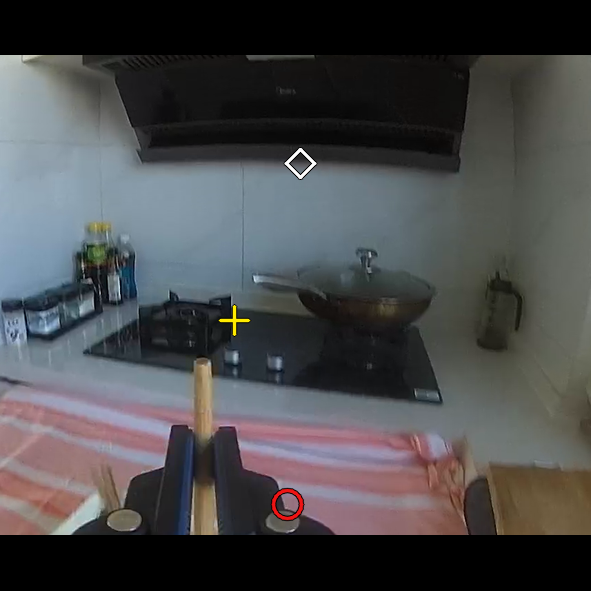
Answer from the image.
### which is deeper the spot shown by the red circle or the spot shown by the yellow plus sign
spot shown by the yellow plus sign

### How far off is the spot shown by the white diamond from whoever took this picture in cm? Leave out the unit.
115.9

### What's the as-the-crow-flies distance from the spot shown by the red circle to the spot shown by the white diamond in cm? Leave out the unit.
90.2

